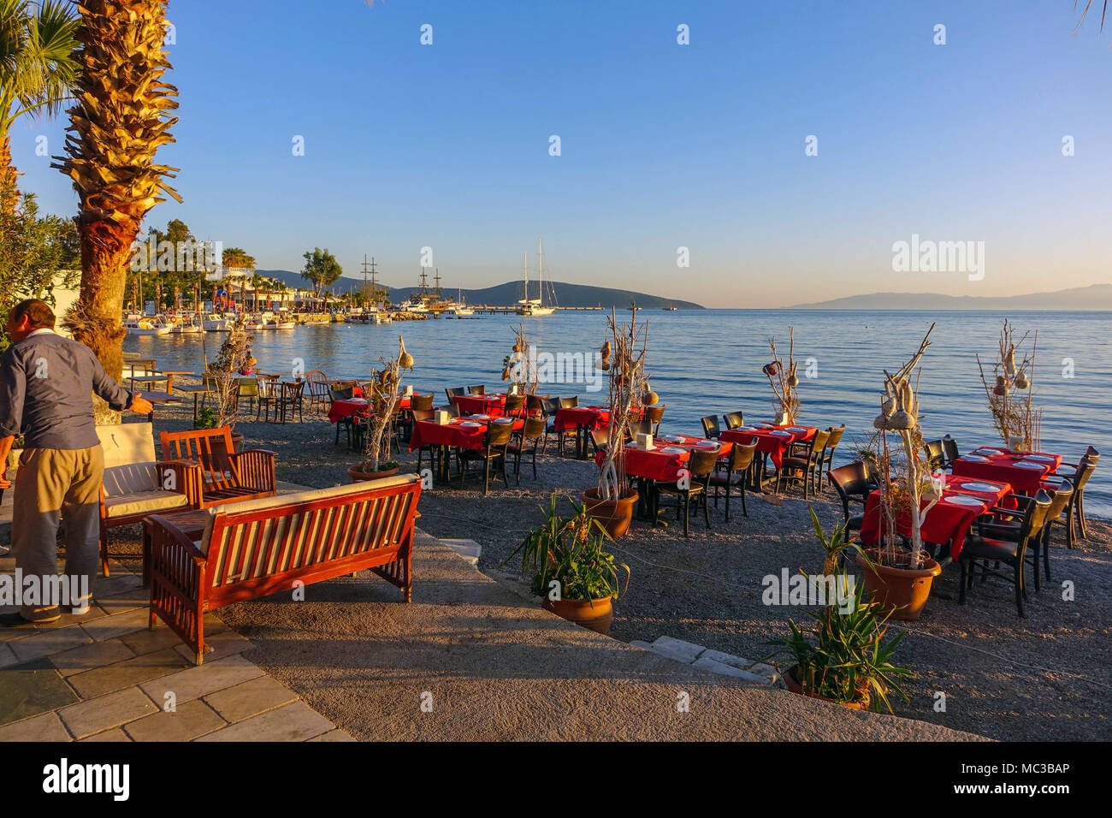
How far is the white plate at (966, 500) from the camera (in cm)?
605.9
